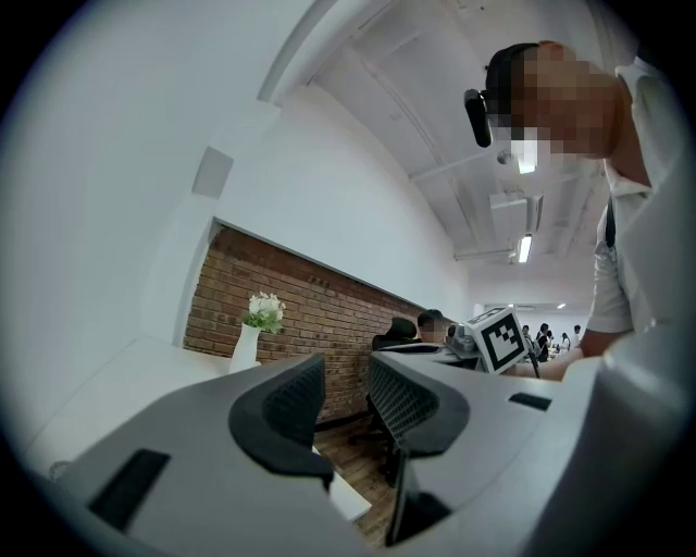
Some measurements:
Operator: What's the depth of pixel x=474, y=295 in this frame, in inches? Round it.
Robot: The camera is 161 in from pixel x=474, y=295.
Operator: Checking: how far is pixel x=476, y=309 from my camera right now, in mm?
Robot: The camera is 4016 mm from pixel x=476, y=309.
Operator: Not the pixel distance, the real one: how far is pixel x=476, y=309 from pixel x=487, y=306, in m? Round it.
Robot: My estimate is 0.33 m.
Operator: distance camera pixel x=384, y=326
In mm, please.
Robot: About 1740 mm.
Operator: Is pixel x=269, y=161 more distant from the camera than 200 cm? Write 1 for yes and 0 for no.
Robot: 0
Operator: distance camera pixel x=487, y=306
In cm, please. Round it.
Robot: That's 378 cm.
